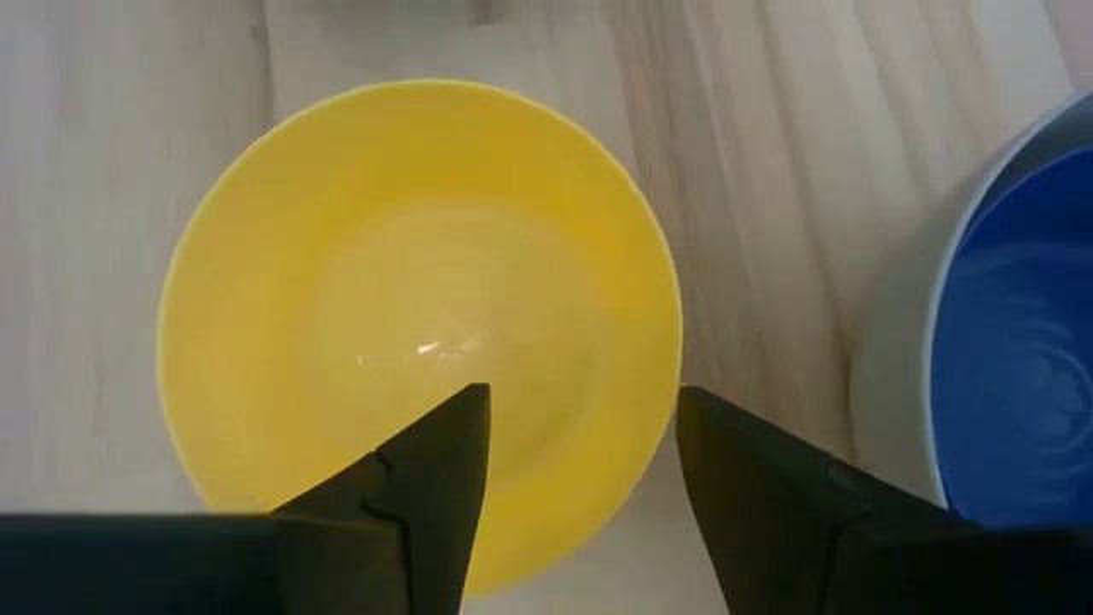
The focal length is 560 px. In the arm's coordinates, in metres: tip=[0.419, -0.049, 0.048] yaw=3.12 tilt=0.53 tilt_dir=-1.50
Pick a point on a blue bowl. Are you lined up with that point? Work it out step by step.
Blue bowl: at (1011, 357)
Spot straight below the gripper: (588, 405)
Offset right in the picture ≈ 0.123 m
Offset up in the picture ≈ 0.014 m
Picture right, in the arm's axes = (cos(yaw), sin(yaw)) = (cos(3.12), sin(3.12)) = (-1.000, 0.022)
Picture up, in the arm's axes = (-sin(yaw), cos(yaw)) = (-0.022, -1.000)
Move = offset right × picture right + offset up × picture up = 0.123 × (-1.000, 0.022) + 0.014 × (-0.022, -1.000) = (-0.123, -0.011) m
New position = tip + move = (0.419, -0.049) + (-0.123, -0.011) = (0.296, -0.060) m
Length of the move = √((-0.123)² + (-0.011)²) = 0.123 m
Lined up (within 0.02 m)? 0.123 ≥ 0.02, so no
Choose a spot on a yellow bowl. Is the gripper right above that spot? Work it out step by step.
Yellow bowl: at (422, 250)
Spot straight below the gripper: (588, 405)
Offset right in the picture ≈ -0.049 m
Offset up in the picture ≈ 0.045 m
Picture right, in the arm's axes = (cos(yaw), sin(yaw)) = (cos(3.12), sin(3.12)) = (-1.000, 0.022)
Picture up, in the arm's axes = (-sin(yaw), cos(yaw)) = (-0.022, -1.000)
Move = offset right × picture right + offset up × picture up = -0.049 × (-1.000, 0.022) + 0.045 × (-0.022, -1.000) = (0.048, -0.046) m
New position = tip + move = (0.419, -0.049) + (0.048, -0.046) = (0.467, -0.095) m
Length of the move = √(0.048² + (-0.046)²) = 0.066 m
Lined up (within 0.02 m)? 0.066 ≥ 0.02, so no
